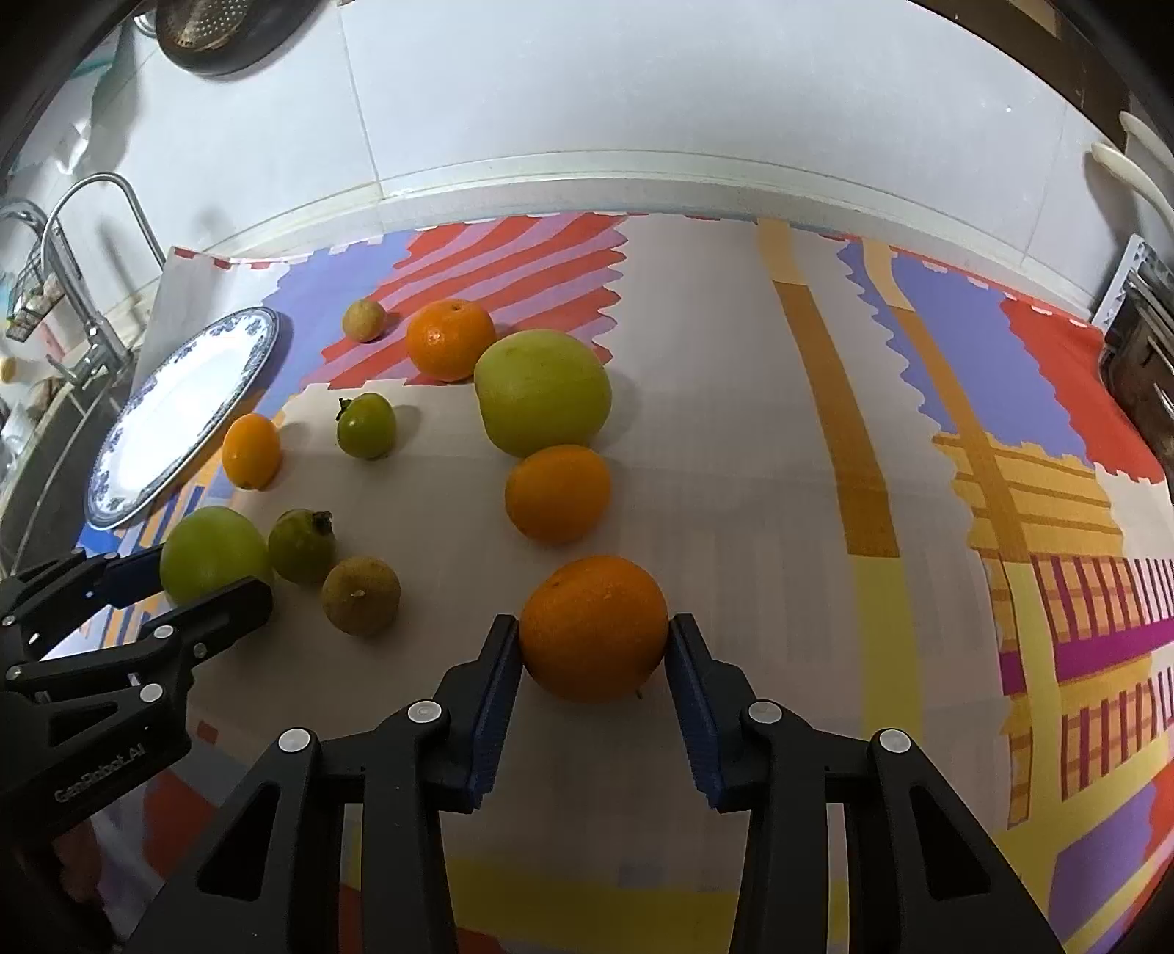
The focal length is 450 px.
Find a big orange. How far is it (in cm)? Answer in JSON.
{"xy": [593, 630], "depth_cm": 10.1}
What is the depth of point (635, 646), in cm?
10.1
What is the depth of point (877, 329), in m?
0.23
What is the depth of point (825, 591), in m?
0.14
